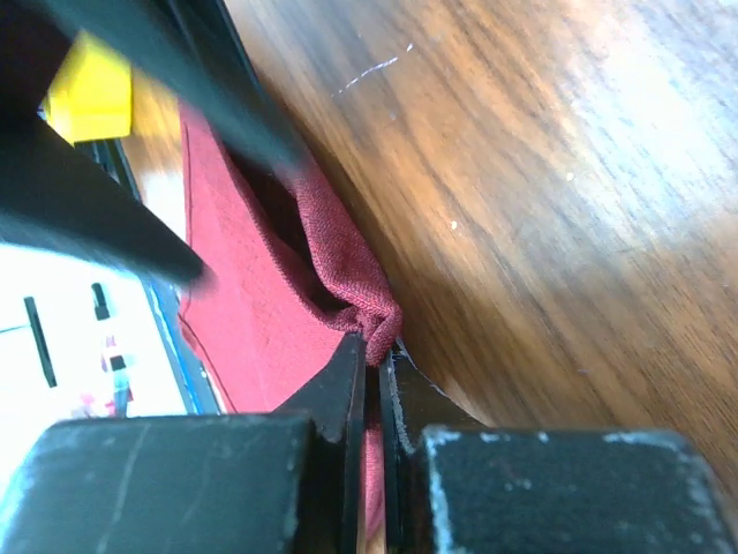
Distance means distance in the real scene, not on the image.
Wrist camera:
> Distance between the point at (129,285) and the point at (78,194) please
0.533 m.
> what is distance between the point at (385,157) and the point at (44,320)
2.613 m.
> camera to the point at (129,285) distance pls
0.610 m.
> So how far is the point at (174,390) from the point at (117,342)?
0.456 m.
> distance from camera to the point at (174,390)?
0.515 m.
> Let me know the depth of the point at (203,302).
0.337 m.
> the depth at the point at (117,342)?
0.877 m.
